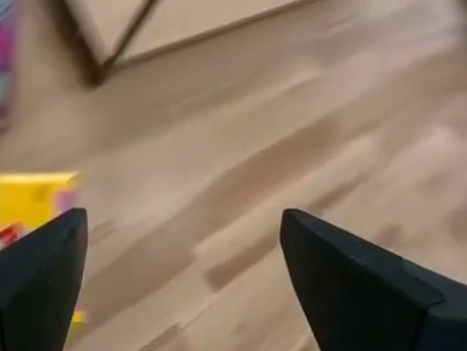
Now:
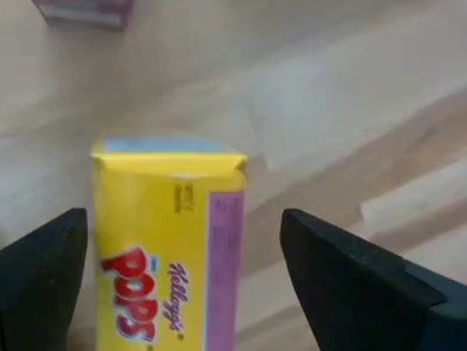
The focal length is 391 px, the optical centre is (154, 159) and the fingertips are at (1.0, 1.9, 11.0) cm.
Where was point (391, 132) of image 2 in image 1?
[205, 192]
